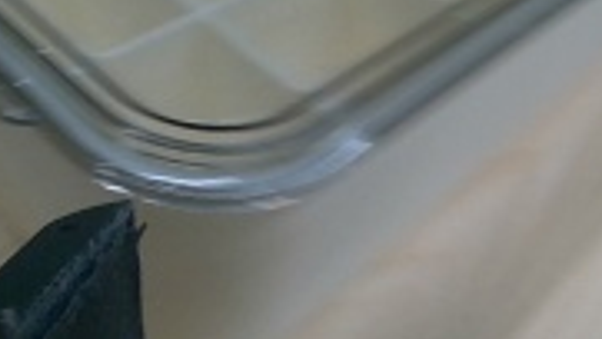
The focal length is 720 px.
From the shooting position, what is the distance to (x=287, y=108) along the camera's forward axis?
0.120m

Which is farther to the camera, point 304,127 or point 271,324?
point 271,324

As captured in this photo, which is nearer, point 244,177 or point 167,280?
point 244,177

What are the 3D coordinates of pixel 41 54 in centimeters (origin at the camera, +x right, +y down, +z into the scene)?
(-4.3, -1.9, 12.2)

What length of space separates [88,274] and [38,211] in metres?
0.094

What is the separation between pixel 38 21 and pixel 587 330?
0.154 m

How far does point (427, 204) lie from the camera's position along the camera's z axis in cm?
19.6

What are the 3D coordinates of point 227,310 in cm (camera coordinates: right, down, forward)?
(-1.4, 2.8, 14.2)

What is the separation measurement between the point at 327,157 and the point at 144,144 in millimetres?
28

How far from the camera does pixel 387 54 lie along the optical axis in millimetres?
132

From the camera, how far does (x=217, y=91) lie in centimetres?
18.1

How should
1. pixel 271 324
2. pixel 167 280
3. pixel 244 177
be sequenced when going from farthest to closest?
1. pixel 271 324
2. pixel 167 280
3. pixel 244 177

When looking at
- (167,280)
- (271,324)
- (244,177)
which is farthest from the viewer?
(271,324)

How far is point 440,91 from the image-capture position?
5.14 inches

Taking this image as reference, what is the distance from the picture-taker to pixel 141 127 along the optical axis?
11.4 centimetres

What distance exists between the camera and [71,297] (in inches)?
2.89

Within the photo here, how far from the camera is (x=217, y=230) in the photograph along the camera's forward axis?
113 mm

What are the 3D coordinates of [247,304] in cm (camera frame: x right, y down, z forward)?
(-1.0, 2.7, 14.3)

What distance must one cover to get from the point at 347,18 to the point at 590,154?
0.093m

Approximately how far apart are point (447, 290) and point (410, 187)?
3.7 centimetres

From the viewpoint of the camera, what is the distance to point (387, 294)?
189mm

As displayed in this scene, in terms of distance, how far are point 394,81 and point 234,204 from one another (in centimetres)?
3.8
